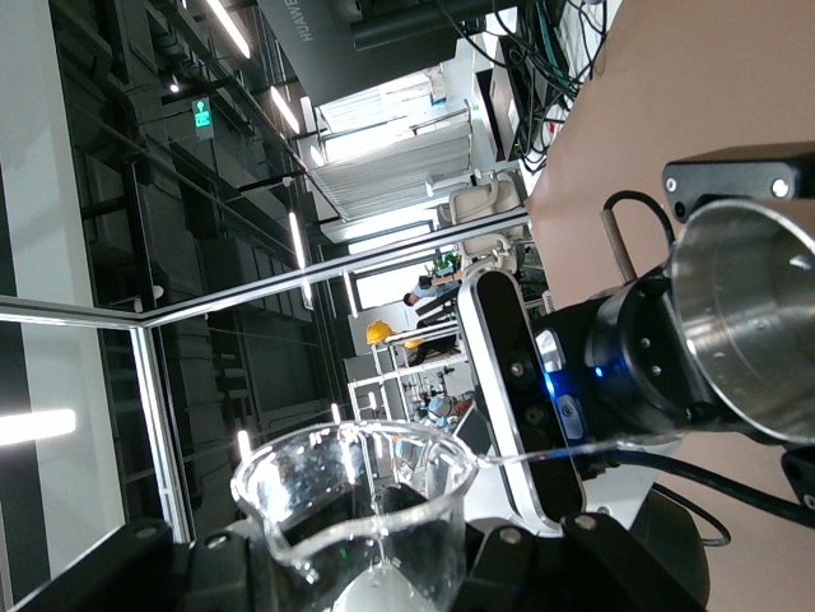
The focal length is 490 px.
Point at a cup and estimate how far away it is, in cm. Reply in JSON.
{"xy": [354, 504], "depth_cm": 13.1}
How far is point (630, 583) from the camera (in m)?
0.085
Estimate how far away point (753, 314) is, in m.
0.149
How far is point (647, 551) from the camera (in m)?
0.093
